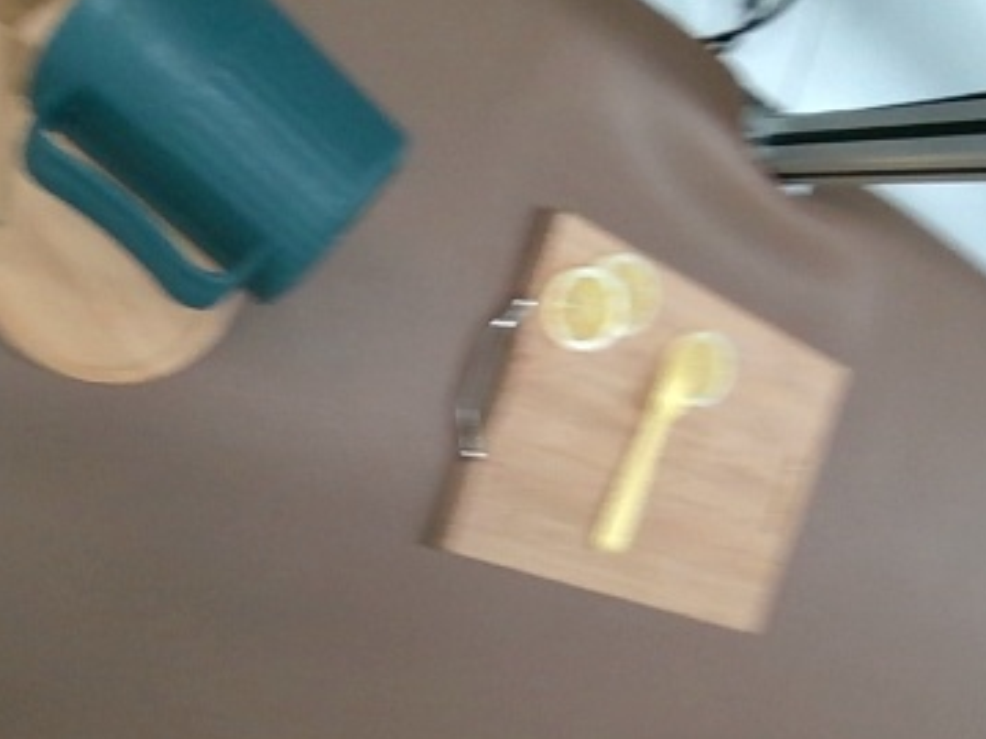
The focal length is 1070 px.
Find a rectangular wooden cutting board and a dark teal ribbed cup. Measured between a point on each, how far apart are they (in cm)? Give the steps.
Rectangular wooden cutting board: pixel (729, 523), depth: about 86.1 cm
Dark teal ribbed cup: pixel (207, 122), depth: about 32.1 cm
Difference in the image plane: about 29.2 cm
Depth difference = 86.1 - 32.1 = 54.0 cm
Distance = sqrt(difference in the image plane^2 + depth difference^2) = sqrt(29.2^2 + 54.0^2) = 61.4 cm
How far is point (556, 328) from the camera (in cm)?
71.8
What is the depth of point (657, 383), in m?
0.782
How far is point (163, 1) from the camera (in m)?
0.313
